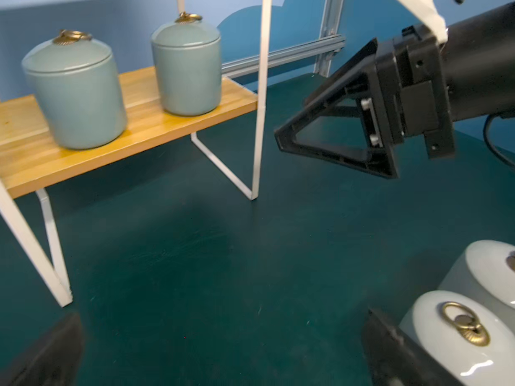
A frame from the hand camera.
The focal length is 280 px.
Q1. What is the depth gap between the gripper fingertips and the white canister at 496,273, along the approach direction only? No need to be exact. Don't use digits.
A1. one hundred sixteen millimetres

Q2. Robot, how far forward along the approach axis is the grey-blue tea canister at 71,68 from your fingertips? No need to be exact. Don't use digits.
A2. one hundred seventy-one millimetres

Q3. What direction, left or right, puts the gripper in line with the grey-blue tea canister at 71,68?
A3. left

Q4. Seen from my wrist camera, is the grey-blue tea canister at 71,68 above or below my line, and how far? No need to be exact. Don't use digits.
A4. up: forty-four millimetres

Q5. Looking at the image, how far left or right of the fingertips is the white canister at 496,273? No need to be exact. Don't use digits.
A5. right: two hundred forty-four millimetres

